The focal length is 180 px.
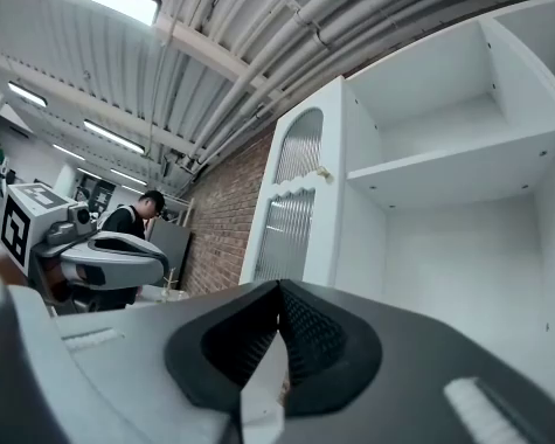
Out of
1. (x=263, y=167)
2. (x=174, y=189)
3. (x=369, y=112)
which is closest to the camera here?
(x=369, y=112)

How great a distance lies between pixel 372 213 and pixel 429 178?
15.5 cm

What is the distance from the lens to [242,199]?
1.434 metres

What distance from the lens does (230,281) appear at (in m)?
1.231

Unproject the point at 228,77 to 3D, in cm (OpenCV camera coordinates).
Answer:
(-41.4, -116.1, 113.6)

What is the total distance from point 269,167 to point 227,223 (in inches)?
43.32

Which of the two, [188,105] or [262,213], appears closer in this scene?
[262,213]

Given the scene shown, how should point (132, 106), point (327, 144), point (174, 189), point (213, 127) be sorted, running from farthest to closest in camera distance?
point (174, 189)
point (132, 106)
point (213, 127)
point (327, 144)

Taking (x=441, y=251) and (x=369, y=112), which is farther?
(x=369, y=112)

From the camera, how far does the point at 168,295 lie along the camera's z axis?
145.7cm

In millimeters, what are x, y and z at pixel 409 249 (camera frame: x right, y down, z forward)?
(324, 76, 379)

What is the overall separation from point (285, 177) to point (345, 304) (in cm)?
42.9

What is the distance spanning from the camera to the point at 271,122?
144.4 centimetres

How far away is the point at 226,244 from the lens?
1457 mm

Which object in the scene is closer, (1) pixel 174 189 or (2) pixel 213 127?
(2) pixel 213 127

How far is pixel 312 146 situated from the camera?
0.409m

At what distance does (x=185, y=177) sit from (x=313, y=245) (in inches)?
161.62

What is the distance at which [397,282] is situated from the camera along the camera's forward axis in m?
0.383

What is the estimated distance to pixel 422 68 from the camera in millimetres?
263

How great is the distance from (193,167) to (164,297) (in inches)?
87.77

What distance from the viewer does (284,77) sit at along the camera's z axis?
0.936 metres

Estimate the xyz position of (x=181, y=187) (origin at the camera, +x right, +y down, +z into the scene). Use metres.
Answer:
(-2.475, -0.837, 4.195)

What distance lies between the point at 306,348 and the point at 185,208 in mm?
3645
